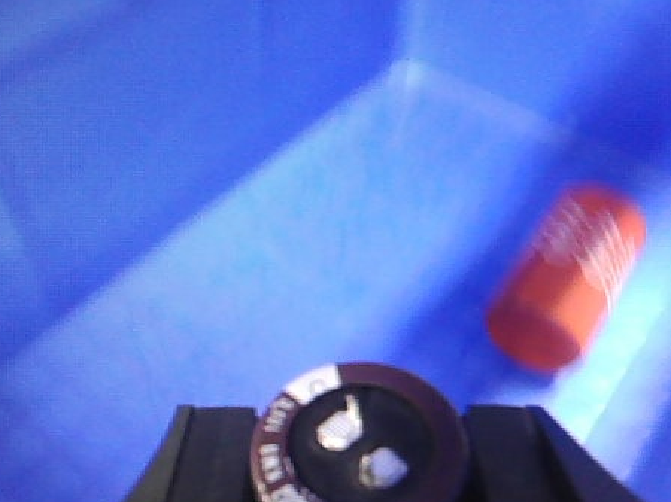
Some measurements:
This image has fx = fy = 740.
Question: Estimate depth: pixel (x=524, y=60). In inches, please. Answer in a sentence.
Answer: Looking through the camera, pixel (x=524, y=60) is about 16.2 inches away.

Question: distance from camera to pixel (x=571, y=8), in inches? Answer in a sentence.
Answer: The photo places pixel (x=571, y=8) at a depth of 14.5 inches.

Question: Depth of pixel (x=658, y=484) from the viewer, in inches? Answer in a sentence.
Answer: From the viewpoint of this photo, pixel (x=658, y=484) is 11.2 inches away.

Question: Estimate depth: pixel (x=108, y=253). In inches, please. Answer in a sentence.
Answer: From the viewpoint of this photo, pixel (x=108, y=253) is 12.7 inches away.

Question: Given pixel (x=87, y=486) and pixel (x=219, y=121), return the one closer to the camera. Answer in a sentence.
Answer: Of pixel (x=87, y=486) and pixel (x=219, y=121), nearest the camera position is pixel (x=87, y=486).

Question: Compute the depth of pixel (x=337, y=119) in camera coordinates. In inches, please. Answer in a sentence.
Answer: From the look of it, pixel (x=337, y=119) is 16.1 inches from the camera.

